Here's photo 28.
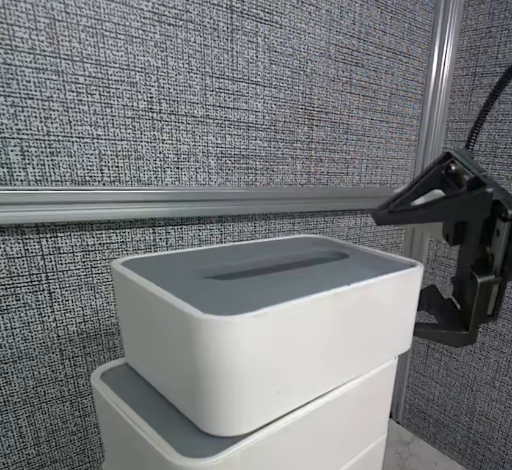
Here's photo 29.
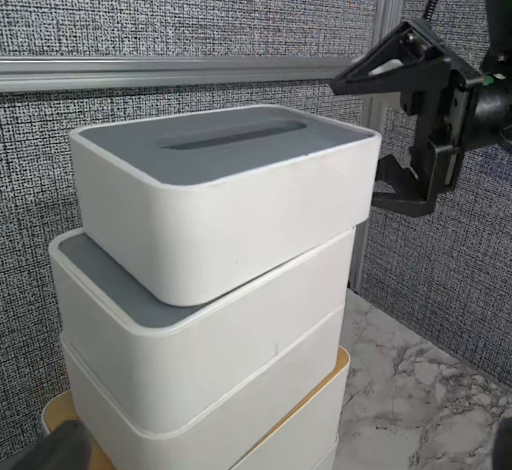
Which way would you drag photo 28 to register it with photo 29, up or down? up
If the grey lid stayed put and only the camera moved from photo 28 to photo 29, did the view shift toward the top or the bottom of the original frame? the bottom
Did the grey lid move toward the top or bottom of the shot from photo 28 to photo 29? top
